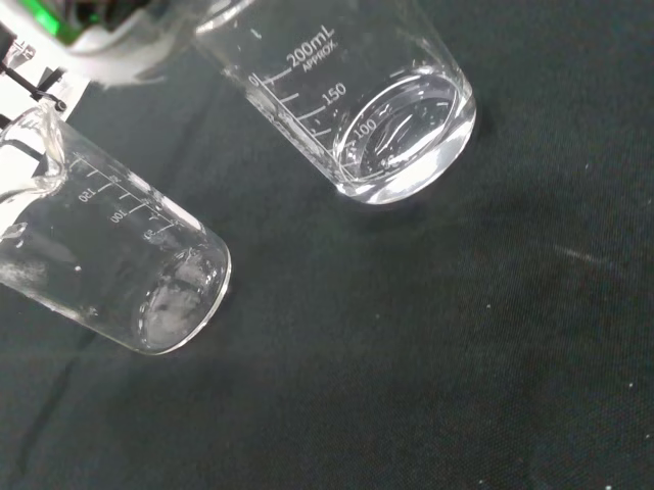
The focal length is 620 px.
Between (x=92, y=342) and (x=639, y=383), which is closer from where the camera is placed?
(x=639, y=383)

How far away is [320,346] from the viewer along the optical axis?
0.22 metres

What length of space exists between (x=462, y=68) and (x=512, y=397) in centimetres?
14.7

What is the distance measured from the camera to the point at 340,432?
19.2cm

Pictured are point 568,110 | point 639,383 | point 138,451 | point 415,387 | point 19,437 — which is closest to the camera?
point 639,383

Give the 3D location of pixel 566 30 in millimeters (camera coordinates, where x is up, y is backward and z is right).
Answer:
(80, -232, 87)

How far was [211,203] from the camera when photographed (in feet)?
1.07

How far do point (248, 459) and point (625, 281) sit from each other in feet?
0.42

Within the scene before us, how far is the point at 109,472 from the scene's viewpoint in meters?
0.25

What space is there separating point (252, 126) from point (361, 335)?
0.580 ft

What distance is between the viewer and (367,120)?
214 mm

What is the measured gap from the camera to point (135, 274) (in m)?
0.25

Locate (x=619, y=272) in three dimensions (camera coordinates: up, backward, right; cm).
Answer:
(-0.7, -16.6, 7.6)

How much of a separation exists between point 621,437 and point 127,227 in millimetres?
184

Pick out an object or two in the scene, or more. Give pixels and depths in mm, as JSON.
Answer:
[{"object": "cloth", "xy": [428, 357], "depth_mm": 188}]

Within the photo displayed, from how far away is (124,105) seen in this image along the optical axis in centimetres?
50.3

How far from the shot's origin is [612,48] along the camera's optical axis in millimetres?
213

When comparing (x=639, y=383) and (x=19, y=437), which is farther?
(x=19, y=437)
